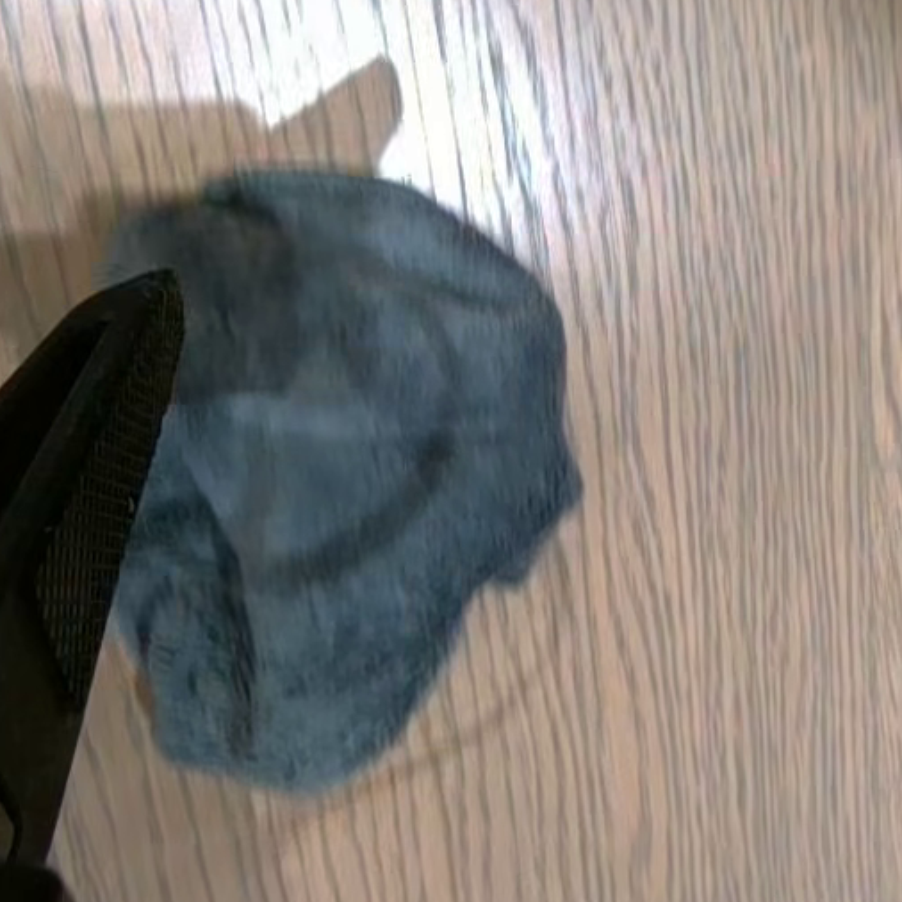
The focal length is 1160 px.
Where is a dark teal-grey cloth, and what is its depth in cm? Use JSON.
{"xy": [364, 483], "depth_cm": 25.4}
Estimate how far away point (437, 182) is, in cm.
30.7
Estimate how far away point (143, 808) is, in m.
0.321
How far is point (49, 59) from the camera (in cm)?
27.1
